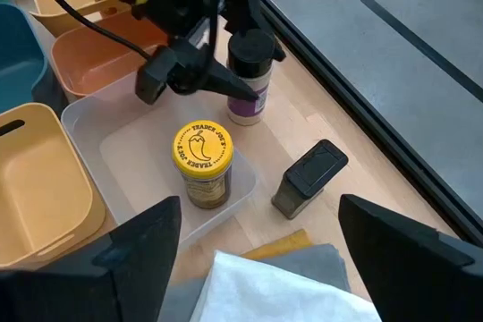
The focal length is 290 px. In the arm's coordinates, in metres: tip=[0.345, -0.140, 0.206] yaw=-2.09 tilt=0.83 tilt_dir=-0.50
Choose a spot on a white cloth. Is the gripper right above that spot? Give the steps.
White cloth: at (252, 292)
Where the gripper would land: (245, 270)
Error right in the picture ~ 0.007 m
Error up in the picture ~ -0.018 m
Picture right, in the arm's axes = (cos(yaw), sin(yaw)) = (cos(-2.09), sin(-2.09)) = (-0.496, -0.868)
Picture up, in the arm's axes = (-sin(yaw), cos(yaw)) = (0.868, -0.496)
Move = error right * picture right + error up * picture up = 0.007 * (-0.496, -0.868) + (-0.018) * (0.868, -0.496) = (-0.019, 0.003) m
New position = tip + move = (0.345, -0.140) + (-0.019, 0.003) = (0.326, -0.137) m
Distance to move = sqrt((-0.019)**2 + 0.003**2) = 0.019 m
Lined up (within 0.02 m)? 0.019 < 0.02, so yes
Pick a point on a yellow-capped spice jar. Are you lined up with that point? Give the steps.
Yellow-capped spice jar: at (202, 147)
Where the gripper would land: (245, 270)
Error right in the picture ~ -0.035 m
Error up in the picture ~ 0.083 m
Picture right, in the arm's axes = (cos(yaw), sin(yaw)) = (cos(-2.09), sin(-2.09)) = (-0.496, -0.868)
Picture up, in the arm's axes = (-sin(yaw), cos(yaw)) = (0.868, -0.496)
Move = error right * picture right + error up * picture up = -0.035 * (-0.496, -0.868) + 0.083 * (0.868, -0.496) = (0.089, -0.011) m
New position = tip + move = (0.345, -0.140) + (0.089, -0.011) = (0.434, -0.151) m
Distance to move = sqrt(0.089**2 + (-0.011)**2) = 0.090 m
Lined up (within 0.02 m)? 0.090 >= 0.02, so no
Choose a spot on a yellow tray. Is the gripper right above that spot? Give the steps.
Yellow tray: at (39, 201)
Where the gripper would land: (245, 270)
Error right in the picture ~ -0.228 m
Error up in the picture ~ 0.074 m
Picture right, in the arm's axes = (cos(yaw), sin(yaw)) = (cos(-2.09), sin(-2.09)) = (-0.496, -0.868)
Picture up, in the arm's axes = (-sin(yaw), cos(yaw)) = (0.868, -0.496)
Move = error right * picture right + error up * picture up = -0.228 * (-0.496, -0.868) + 0.074 * (0.868, -0.496) = (0.177, 0.161) m
New position = tip + move = (0.345, -0.140) + (0.177, 0.161) = (0.522, 0.021) m
Distance to move = sqrt(0.177**2 + 0.161**2) = 0.239 m
Lined up (within 0.02 m)? 0.239 >= 0.02, so no
